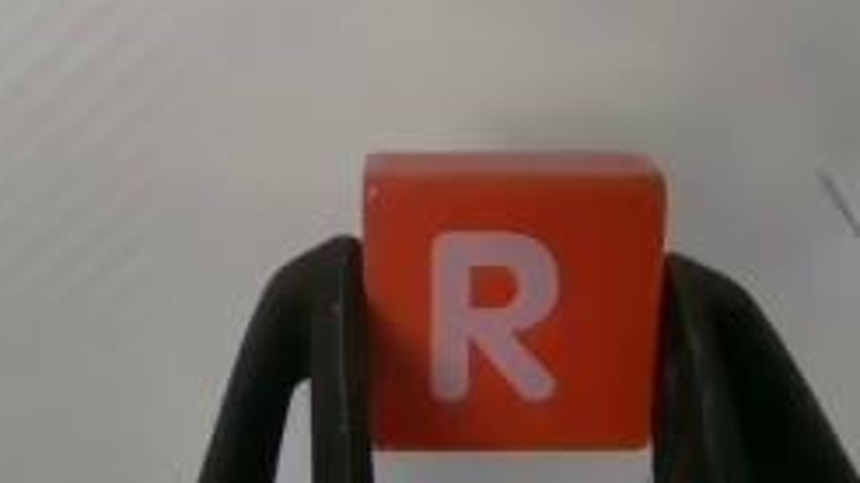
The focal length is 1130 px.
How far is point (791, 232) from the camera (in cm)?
18.2
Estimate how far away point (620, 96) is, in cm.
17.4
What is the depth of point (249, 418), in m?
0.10
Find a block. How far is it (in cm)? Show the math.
Position in the image: (512, 236)
Edge pixels: (515, 155), (515, 449)
Apparent span = 449 − 155 = 294 px
Physical span ≈ 3.2 cm
Distance from the camera = focal length × physical span / apparent span = 1130 × 3.2 / 294 = 12.3 cm
